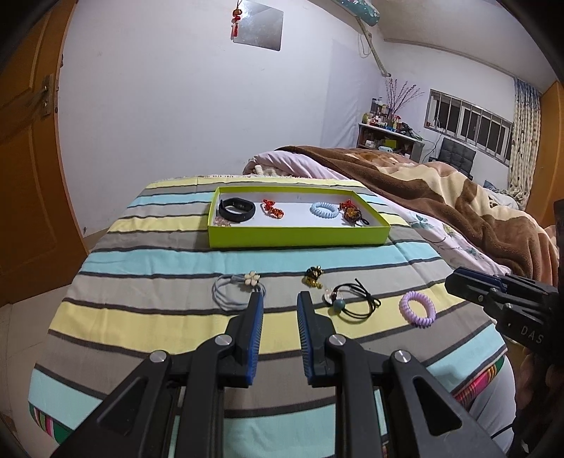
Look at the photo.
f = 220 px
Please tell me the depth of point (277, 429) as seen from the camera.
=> 0.113 m
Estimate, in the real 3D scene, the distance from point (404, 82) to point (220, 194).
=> 2.873 m
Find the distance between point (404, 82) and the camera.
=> 1.782 m
